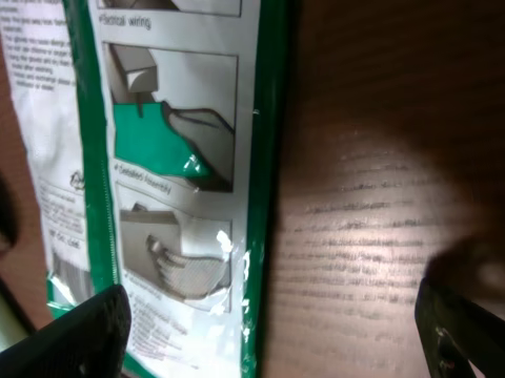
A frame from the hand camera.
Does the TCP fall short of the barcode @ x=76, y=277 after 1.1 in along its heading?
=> yep
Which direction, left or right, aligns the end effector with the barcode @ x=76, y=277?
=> Left, that's it.
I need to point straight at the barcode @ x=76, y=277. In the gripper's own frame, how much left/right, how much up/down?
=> Shift 3.6 in left and 1.5 in down.
